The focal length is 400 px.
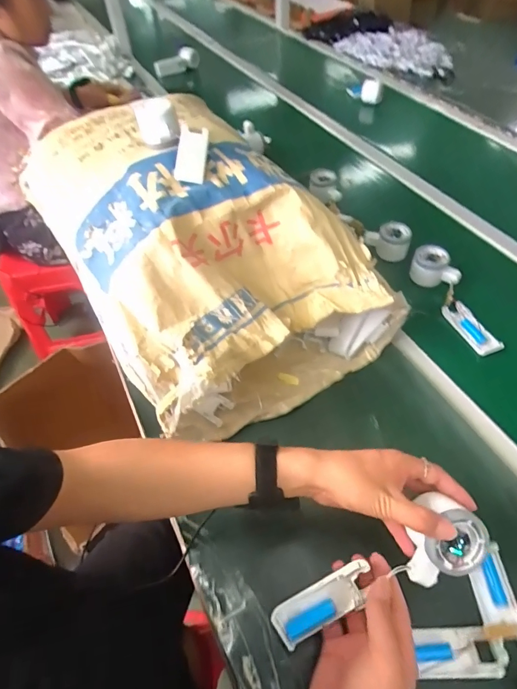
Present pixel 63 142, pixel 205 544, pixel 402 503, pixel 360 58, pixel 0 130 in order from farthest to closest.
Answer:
pixel 360 58 > pixel 0 130 > pixel 63 142 > pixel 205 544 > pixel 402 503

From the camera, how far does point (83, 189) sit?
755mm

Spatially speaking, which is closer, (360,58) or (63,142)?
(63,142)

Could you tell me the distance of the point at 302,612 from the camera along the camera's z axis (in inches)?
14.88

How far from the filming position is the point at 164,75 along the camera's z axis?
179.4cm

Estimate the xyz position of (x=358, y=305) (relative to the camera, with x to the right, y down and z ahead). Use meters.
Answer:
(0.143, -0.056, 0.567)

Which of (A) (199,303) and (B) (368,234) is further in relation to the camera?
(B) (368,234)

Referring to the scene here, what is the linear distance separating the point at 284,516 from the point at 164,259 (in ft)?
1.208

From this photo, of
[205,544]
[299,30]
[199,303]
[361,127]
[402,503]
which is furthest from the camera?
[299,30]

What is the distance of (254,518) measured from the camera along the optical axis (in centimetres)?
51.0

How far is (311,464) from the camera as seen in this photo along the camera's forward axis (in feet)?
1.239

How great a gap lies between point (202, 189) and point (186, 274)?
0.456ft

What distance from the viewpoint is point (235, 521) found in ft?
1.667

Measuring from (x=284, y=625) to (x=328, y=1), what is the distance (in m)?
2.726

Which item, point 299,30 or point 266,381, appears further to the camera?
point 299,30

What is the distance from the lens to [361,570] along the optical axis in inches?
14.78

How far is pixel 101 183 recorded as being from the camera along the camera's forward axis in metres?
0.720

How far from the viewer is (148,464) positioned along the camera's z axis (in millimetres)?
381

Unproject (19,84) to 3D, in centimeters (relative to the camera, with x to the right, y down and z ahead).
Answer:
(-60.8, -66.1, 101.0)

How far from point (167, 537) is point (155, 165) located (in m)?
0.598

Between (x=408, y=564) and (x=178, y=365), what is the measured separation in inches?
13.48

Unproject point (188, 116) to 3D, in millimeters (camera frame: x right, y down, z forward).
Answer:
(-137, -444, 775)

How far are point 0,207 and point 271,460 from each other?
1226 millimetres
